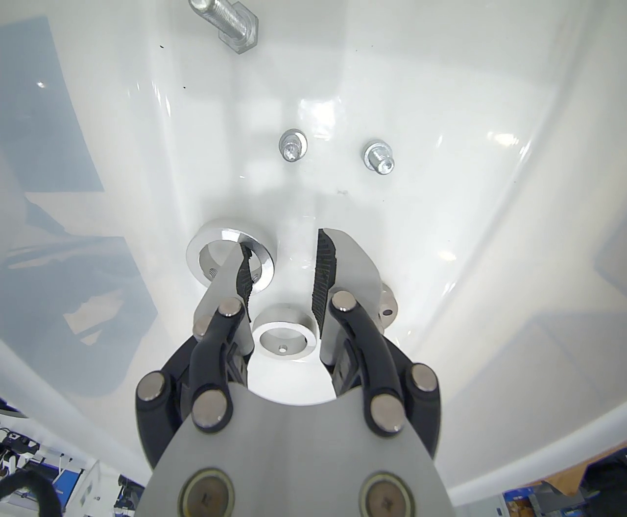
Input: How much distance separates the camera from the surface at (479, 74)? Roughly is fine. Don't use digits.
Output: nine centimetres
Input: How much distance separates the camera from the surface at (429, 197)? Roughly is fine. Don't use digits.
Output: twelve centimetres
Input: How much distance separates the camera from the surface at (67, 14)? Roughly is fine. Don't use digits.
Output: eight centimetres
Input: How much distance separates the camera from the surface at (424, 277)? Roughly is fine. Don't use digits.
Output: fifteen centimetres
Input: How much distance separates the camera from the surface at (239, 293)? Roughly is fine. Don't use digits.
Output: ten centimetres
Input: How much distance separates the camera from the surface at (268, 202)? Roughly is fine. Don't use digits.
Output: thirteen centimetres
